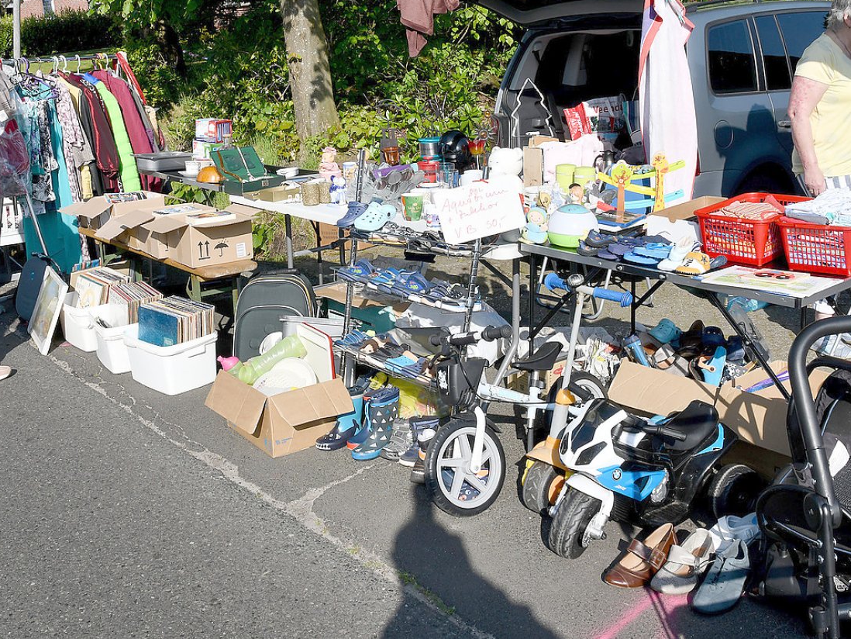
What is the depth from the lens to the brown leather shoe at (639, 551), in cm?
322.5
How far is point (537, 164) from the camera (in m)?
5.086
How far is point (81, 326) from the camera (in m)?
5.965
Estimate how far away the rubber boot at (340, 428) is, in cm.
443.8
